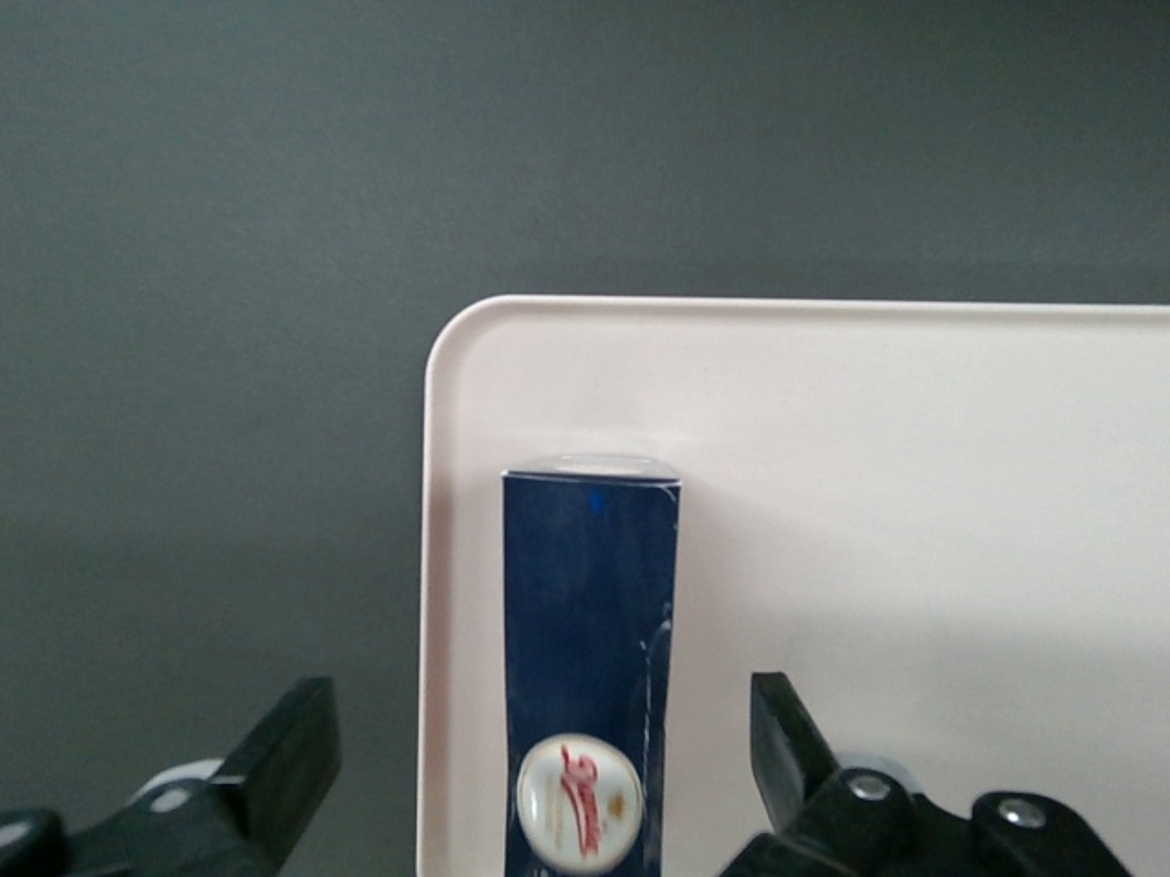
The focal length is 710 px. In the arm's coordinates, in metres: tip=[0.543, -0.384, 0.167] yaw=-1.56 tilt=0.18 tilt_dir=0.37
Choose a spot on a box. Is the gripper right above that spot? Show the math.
Box: pixel (589, 640)
Spot straight below the gripper: (558, 626)
Offset right in the image ≈ 0.009 m
Offset up in the image ≈ -0.004 m
Image right, in the arm's axes = (cos(yaw), sin(yaw)) = (cos(-1.56), sin(-1.56)) = (0.011, -1.000)
Image up, in the arm's axes = (-sin(yaw), cos(yaw)) = (1.000, 0.011)
Move = offset right × image right + offset up × image up = 0.009 × (0.011, -1.000) + (-0.004) × (1.000, 0.011) = (-0.004, -0.009) m
New position = tip + move = (0.543, -0.384) + (-0.004, -0.009) = (0.539, -0.393) m
Length of the move = √((-0.004)² + (-0.009)²) = 0.010 m
Lined up (within 0.02 m)? 0.010 < 0.02, so yes
